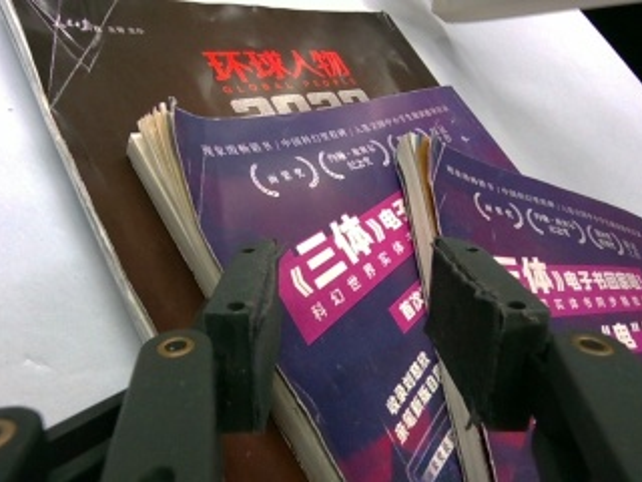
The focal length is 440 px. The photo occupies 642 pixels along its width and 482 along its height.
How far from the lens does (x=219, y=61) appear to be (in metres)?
0.187

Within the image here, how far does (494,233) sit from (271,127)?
10.2 centimetres

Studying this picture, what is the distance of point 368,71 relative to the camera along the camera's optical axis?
0.236 metres

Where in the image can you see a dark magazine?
[127,131]

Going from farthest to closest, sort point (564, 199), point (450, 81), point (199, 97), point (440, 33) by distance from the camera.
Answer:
point (440, 33) → point (450, 81) → point (564, 199) → point (199, 97)

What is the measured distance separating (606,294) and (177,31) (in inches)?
8.89

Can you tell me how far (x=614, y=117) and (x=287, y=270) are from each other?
401 mm

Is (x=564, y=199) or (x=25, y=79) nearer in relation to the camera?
(x=25, y=79)

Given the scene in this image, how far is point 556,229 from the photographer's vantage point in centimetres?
20.9

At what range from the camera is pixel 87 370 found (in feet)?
0.369

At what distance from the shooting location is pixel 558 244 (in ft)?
0.667

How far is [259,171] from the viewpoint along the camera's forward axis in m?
0.149

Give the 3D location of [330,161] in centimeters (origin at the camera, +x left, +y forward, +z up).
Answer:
(-0.4, 17.2, 3.1)

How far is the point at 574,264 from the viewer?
0.662ft

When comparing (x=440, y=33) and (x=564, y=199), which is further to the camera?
(x=440, y=33)

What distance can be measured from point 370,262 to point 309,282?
2.9 cm

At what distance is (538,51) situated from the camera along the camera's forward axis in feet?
1.282

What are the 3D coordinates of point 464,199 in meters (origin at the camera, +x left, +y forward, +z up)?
(-0.060, 0.183, 0.017)
